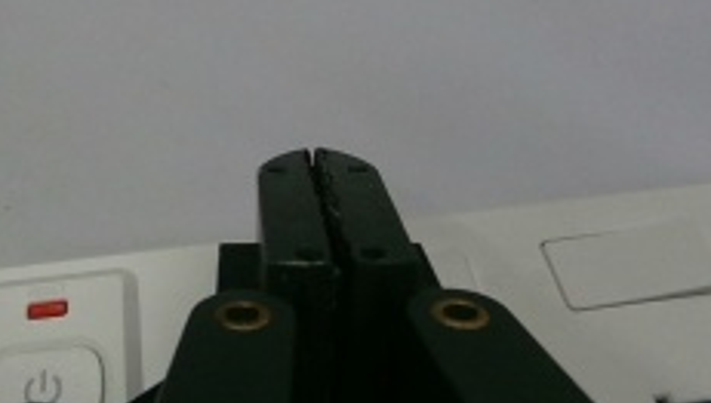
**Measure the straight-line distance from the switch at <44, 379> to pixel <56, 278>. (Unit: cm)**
1.8

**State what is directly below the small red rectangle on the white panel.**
A button with a power symbol is below it.

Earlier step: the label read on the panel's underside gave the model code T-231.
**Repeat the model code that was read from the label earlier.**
T-231

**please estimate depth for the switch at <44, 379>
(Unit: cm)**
9.9

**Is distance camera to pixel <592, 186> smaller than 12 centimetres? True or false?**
False

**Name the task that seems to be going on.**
Possibly operating a white panel's button

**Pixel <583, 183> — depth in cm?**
16.7

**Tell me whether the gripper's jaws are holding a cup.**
No, the jaws are not holding a cup.

